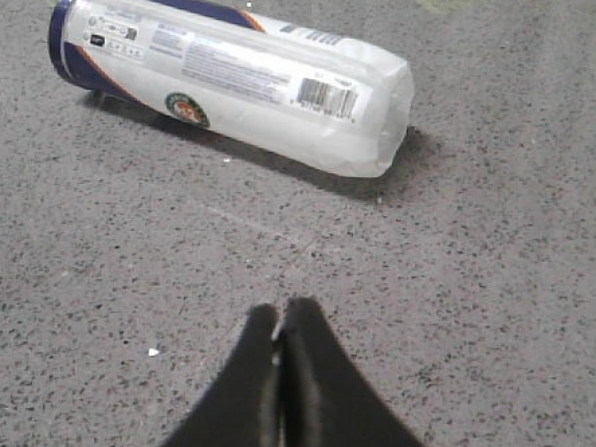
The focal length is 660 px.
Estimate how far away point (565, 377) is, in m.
0.29
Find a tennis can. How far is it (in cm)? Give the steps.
Position in the image: (235, 71)
Edge pixels: (53, 10), (407, 128)
Span in pixels = √((407 - 53)² + (128 - 10)²) = 373 px
Physical span ≈ 22.4 cm
Depth = focal length × physical span / span in pixels = 660 × 22.4 / 373 = 39.6 cm
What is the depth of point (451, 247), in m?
0.34
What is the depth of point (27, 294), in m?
0.32
